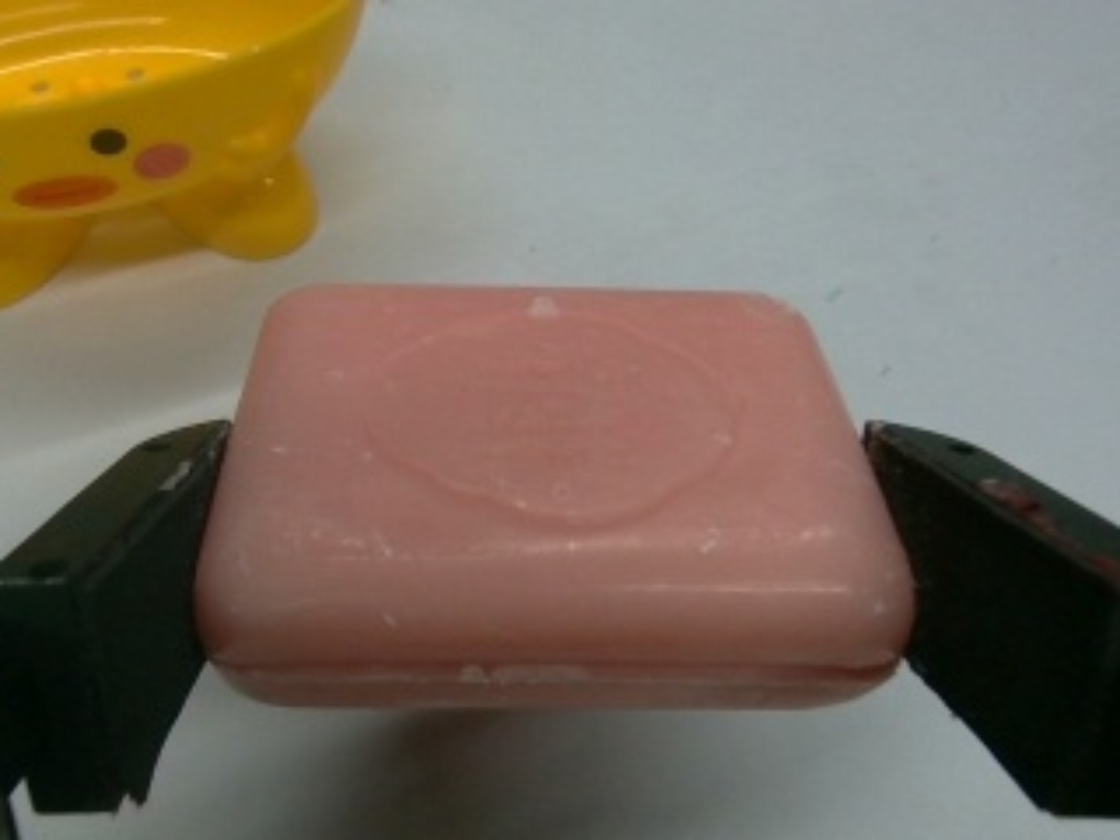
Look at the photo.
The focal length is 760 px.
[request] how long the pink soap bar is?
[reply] 7 cm
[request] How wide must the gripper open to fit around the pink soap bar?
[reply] 5 cm
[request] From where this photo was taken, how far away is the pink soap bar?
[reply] 7 cm
